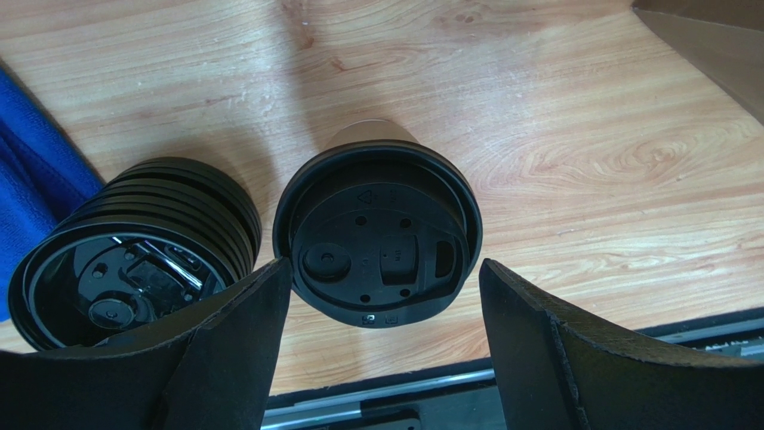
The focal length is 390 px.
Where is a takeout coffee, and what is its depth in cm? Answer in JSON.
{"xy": [376, 242], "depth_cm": 14.2}
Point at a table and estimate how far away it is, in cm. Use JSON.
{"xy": [583, 134], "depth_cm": 24.8}
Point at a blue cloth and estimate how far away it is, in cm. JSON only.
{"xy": [36, 152], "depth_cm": 21.7}
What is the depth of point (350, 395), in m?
0.352
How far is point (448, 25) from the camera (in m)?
0.211
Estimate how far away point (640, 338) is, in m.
0.077
